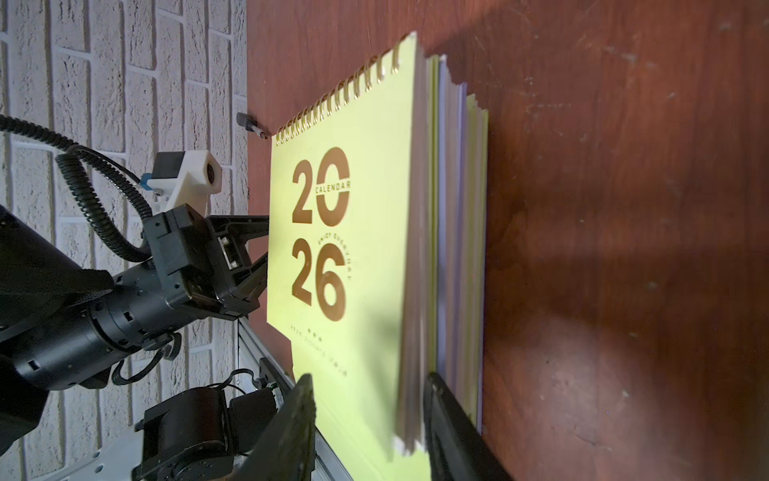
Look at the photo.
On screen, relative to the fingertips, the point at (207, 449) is lower.
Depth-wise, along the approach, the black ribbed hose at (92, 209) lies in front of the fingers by 9.7cm.
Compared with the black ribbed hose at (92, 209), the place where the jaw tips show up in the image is lower.
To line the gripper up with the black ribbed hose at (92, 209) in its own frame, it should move 18.1cm left and 2.6cm up.
